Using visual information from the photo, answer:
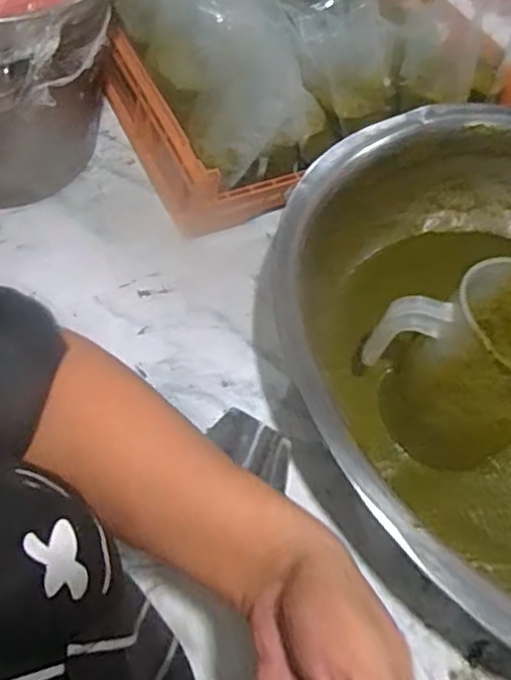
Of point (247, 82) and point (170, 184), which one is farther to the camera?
point (170, 184)

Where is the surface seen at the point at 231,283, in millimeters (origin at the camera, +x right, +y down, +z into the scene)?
(-31, -71, 787)

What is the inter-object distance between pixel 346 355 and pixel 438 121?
29.4 cm

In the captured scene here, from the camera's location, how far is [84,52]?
24.48 inches

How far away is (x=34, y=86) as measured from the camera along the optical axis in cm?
60.4

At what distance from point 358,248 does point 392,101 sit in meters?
0.256

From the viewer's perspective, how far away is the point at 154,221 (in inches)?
31.81

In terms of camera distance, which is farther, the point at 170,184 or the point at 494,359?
the point at 170,184

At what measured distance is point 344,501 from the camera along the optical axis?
2.278 feet

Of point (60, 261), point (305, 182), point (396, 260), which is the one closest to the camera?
point (305, 182)

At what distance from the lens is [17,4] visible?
54.8cm

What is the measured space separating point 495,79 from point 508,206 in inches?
7.53

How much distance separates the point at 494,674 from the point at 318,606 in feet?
1.459

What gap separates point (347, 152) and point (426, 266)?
0.640ft

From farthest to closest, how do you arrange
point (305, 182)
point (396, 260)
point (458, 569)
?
point (396, 260), point (305, 182), point (458, 569)

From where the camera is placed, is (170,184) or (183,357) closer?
(183,357)

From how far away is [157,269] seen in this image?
772mm

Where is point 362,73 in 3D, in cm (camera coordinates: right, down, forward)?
(15.4, -37.8, 88.9)

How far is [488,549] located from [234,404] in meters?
0.261

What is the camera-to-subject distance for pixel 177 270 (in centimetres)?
77.9

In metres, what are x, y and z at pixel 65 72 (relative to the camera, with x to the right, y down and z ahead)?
(-0.197, -0.277, 0.617)

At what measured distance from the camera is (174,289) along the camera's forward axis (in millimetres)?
767

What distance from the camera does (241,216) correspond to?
81.5cm
